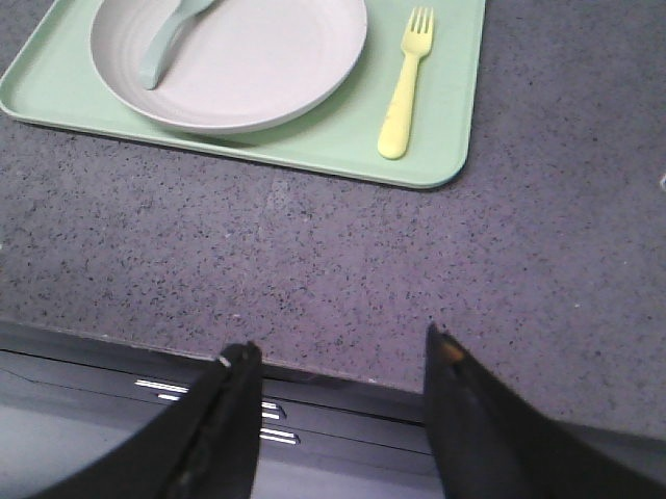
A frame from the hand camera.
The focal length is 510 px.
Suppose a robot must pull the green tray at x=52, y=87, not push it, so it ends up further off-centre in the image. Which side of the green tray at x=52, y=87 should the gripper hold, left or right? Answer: left
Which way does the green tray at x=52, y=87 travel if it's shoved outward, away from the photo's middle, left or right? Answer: left
